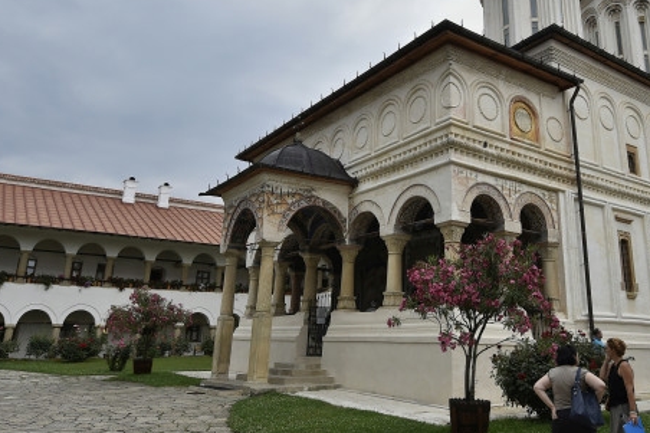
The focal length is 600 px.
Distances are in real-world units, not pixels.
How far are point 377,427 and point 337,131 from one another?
9.51 meters

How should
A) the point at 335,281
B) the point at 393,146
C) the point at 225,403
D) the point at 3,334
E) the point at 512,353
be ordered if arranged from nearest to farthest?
the point at 512,353 → the point at 225,403 → the point at 393,146 → the point at 335,281 → the point at 3,334

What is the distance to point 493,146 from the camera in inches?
492

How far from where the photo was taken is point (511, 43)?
54.1 feet

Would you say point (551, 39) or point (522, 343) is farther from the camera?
point (551, 39)

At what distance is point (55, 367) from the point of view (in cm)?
2133

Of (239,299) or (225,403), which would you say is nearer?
(225,403)

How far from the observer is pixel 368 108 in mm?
14888

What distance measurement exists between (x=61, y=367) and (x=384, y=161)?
45.5 feet

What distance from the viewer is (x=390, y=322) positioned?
875 cm

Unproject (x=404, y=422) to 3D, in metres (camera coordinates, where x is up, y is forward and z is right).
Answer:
(-2.81, 8.62, 1.14)

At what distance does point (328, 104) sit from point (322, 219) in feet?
10.1

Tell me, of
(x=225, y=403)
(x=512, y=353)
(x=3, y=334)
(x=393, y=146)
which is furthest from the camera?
(x=3, y=334)

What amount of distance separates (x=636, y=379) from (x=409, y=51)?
8.88 m

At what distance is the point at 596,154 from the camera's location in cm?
1440

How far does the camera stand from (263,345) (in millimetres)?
13137

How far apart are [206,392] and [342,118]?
730 centimetres

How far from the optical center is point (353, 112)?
15516 millimetres

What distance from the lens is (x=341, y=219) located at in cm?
1435

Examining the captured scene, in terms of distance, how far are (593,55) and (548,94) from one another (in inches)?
82.4

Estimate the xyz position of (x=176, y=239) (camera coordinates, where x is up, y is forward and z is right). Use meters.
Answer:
(-1.03, 31.29, -7.23)

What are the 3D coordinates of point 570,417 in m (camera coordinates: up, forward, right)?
(-1.53, 4.62, 1.88)

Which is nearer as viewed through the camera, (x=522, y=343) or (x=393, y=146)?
(x=522, y=343)
